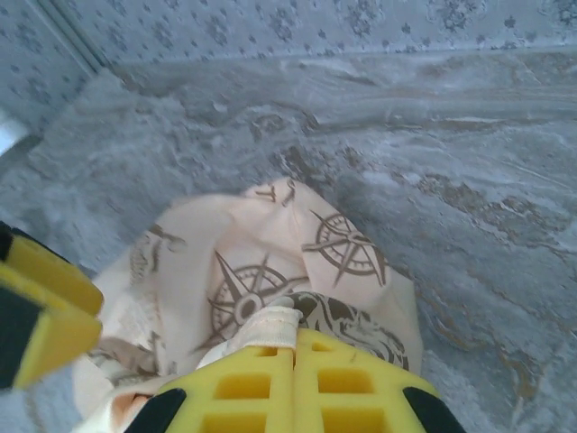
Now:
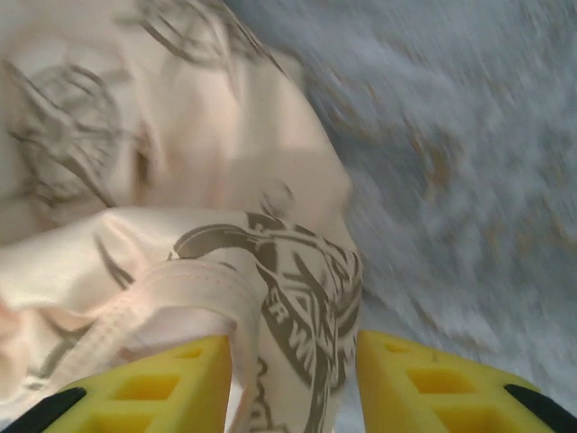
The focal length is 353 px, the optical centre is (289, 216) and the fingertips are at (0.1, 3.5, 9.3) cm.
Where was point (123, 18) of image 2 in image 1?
[308, 248]
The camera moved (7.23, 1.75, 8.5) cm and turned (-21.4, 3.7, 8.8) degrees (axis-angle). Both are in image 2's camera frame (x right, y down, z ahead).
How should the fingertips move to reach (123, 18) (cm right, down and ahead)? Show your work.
Same point in image 1: (308, 248)
Lens distortion: small
Corrected for the turn = (308, 248) rotated by (21.4, -3.7, -8.8) degrees = (280, 112)
Shift in x = 280 - 123 = 157 px
Pixels from centre = 280 - 289 = -9 px
Depth = (focal length * move right - pixels from centre * move ahead) / shift = (353 * 7.23 - (-9) * 8.5) / 157 = (2552.19 - (-76.5)) / 157 = 2628.69 / 157 = 16.7 cm
Right of the camera ~ -8.0 cm
Down from the camera ~ -9.5 cm
From the fingertips = (right, down, depth) - fingertips = (-8.0, -9.5, 16.7) - (0.1, 3.5, 9.3) = (-8.1, -13.0, 7.4) cm
Between the fingers? no
